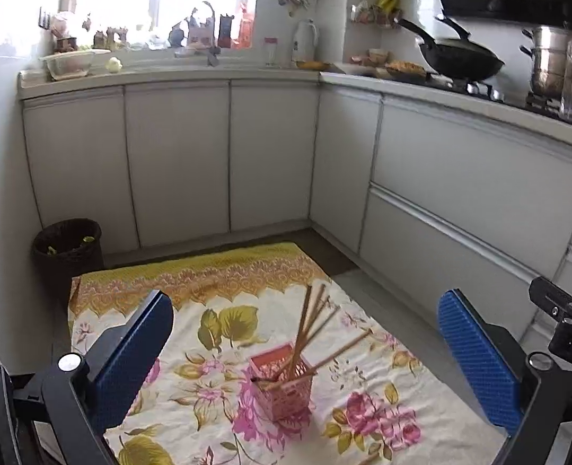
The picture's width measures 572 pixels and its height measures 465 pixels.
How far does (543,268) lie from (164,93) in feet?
4.219

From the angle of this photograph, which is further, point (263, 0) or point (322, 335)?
point (263, 0)

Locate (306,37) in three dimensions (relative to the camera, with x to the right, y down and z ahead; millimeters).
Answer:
(98, -1062, 1566)

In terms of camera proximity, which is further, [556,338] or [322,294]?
[322,294]

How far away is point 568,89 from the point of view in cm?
52.0

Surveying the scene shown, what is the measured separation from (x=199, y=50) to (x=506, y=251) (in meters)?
1.511

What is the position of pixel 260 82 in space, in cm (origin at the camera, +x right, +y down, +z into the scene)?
(-10.6, -58.0, 117.6)

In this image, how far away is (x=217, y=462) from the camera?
0.382m

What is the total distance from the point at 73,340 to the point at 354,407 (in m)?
0.542

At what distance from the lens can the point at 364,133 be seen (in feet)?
3.702

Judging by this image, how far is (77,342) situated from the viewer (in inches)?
20.89

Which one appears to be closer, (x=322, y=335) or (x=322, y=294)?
(x=322, y=335)

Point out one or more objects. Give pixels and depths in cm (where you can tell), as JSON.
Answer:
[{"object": "dark waste bin", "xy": [68, 251]}, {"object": "pink mesh holder", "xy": [283, 391]}, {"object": "wok", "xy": [459, 60], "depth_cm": 86.7}, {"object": "floral cloth", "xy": [212, 429], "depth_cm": 43.5}]

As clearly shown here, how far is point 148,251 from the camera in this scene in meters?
1.286

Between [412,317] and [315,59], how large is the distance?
1.455 m

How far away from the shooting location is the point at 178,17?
1.422 metres

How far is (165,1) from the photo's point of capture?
134.8 centimetres

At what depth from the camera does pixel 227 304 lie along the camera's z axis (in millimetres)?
697
